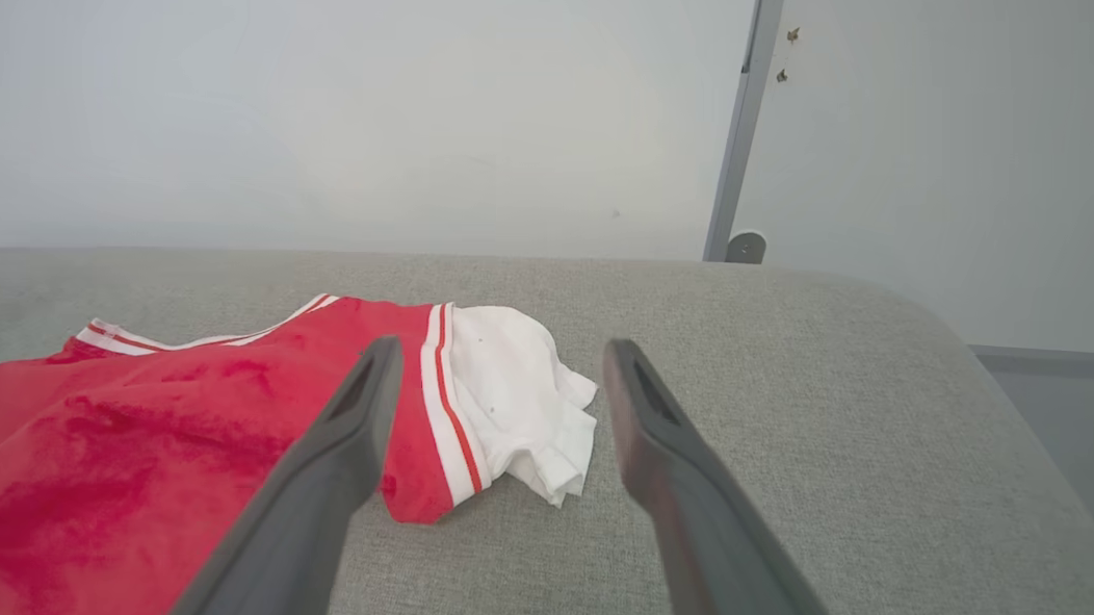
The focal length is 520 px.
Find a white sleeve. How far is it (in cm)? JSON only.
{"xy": [521, 394], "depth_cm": 26.7}
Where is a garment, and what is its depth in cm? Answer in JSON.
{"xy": [35, 511], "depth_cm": 22.8}
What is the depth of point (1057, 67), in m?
0.458
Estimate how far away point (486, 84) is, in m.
0.496
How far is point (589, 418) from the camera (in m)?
0.262
